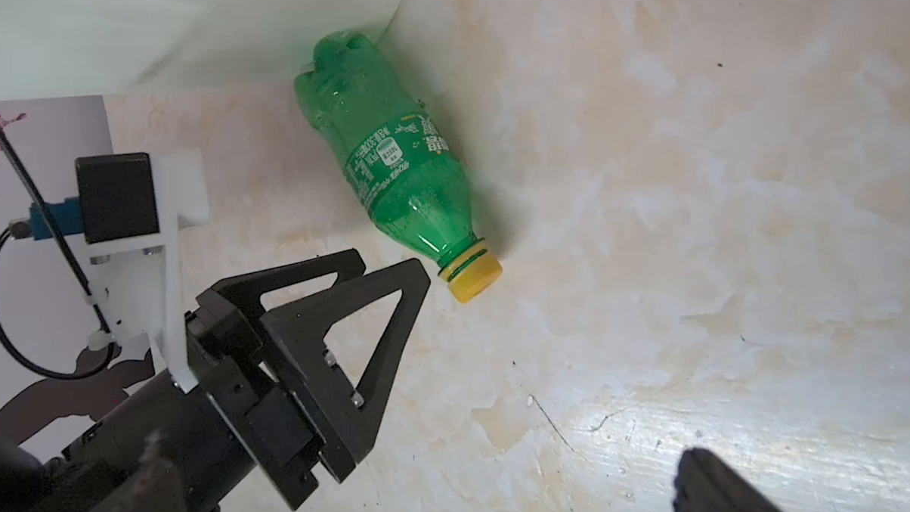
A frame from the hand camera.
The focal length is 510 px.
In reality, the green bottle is 56 mm wide.
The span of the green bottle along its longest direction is 165 mm.
